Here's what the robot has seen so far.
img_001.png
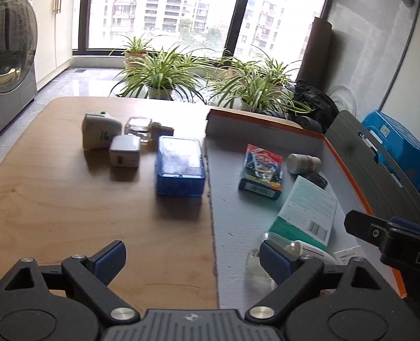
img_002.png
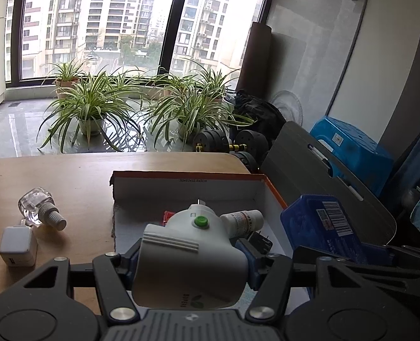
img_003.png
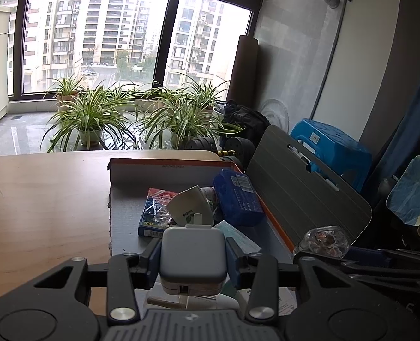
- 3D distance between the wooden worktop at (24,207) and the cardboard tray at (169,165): 26.0 cm.
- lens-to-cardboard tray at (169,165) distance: 40.0 cm.
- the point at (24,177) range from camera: 32.8 cm.
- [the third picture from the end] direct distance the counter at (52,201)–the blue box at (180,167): 16.3 cm.
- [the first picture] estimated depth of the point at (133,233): 22.7 cm.
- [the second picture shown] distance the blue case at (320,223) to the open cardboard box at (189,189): 19.8 cm.
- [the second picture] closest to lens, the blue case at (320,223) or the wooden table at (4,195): The blue case.
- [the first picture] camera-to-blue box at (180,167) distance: 27.6 cm.
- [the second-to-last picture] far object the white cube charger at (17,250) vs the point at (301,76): The point at (301,76).
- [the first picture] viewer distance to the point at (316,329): 4.6 cm.
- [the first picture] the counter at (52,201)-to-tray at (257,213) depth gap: 6.0 cm.
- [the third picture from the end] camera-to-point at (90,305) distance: 5.8 cm.
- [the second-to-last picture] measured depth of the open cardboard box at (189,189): 32.3 cm.
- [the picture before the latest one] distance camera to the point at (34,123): 112.0 cm.
